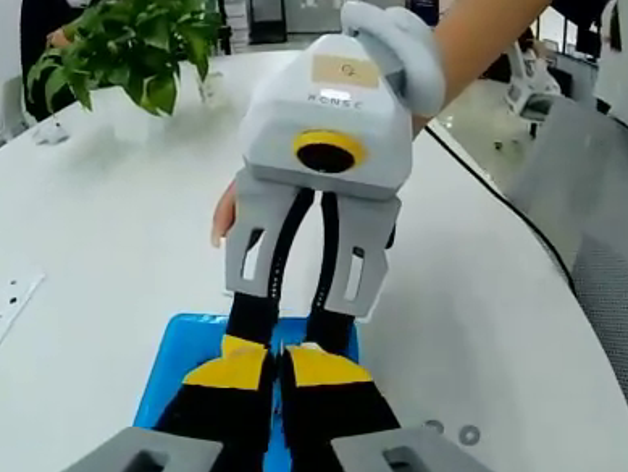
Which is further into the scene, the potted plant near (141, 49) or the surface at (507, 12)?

Looks like the potted plant near (141, 49).

